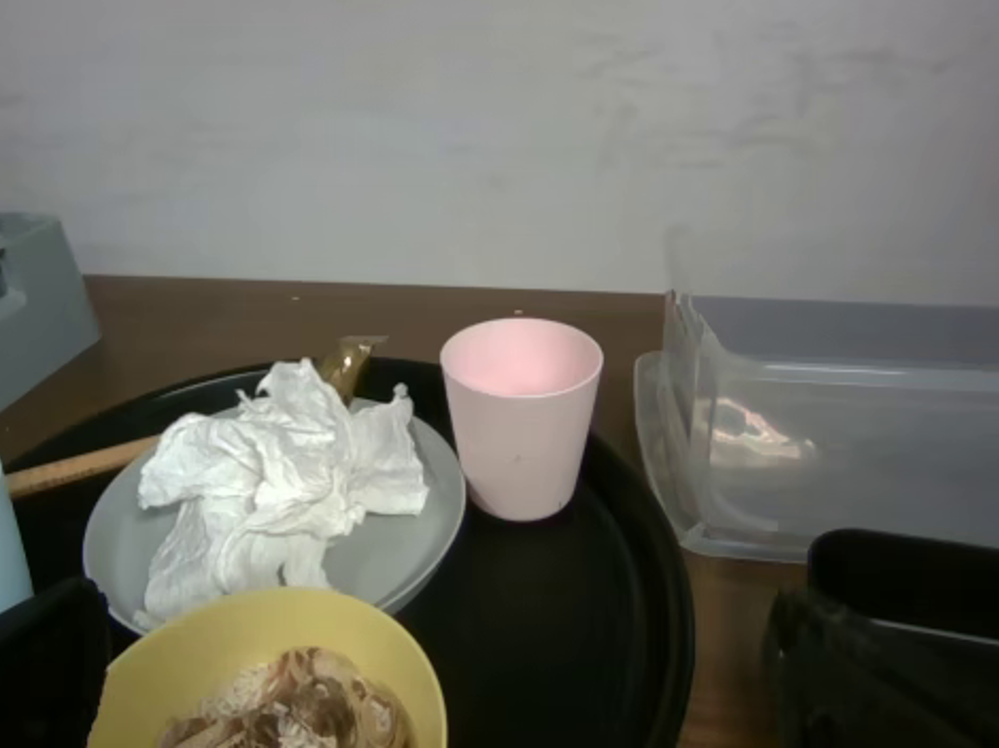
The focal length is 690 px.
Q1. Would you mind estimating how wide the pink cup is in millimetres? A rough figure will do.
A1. My estimate is 62 mm.

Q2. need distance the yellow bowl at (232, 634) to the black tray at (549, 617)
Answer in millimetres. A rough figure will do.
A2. About 134 mm, straight-line.

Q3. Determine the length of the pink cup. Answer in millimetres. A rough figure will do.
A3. 102 mm.

